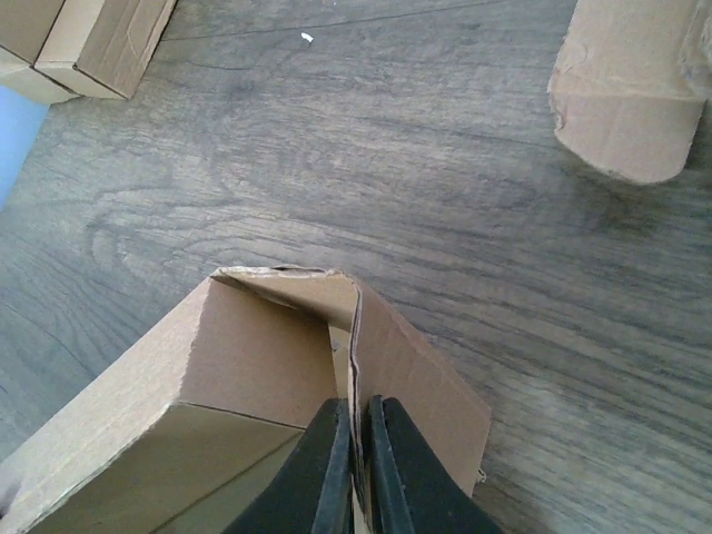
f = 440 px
Input: Relative to the claw's center line in the wrist camera, how far up or down is the paper box @ (102, 41)?
A: up 9.1 cm B: down 9.1 cm
Output: A
Input: In this picture, the paper box @ (102, 41) is left of the gripper or right?
A: left B: right
Output: A
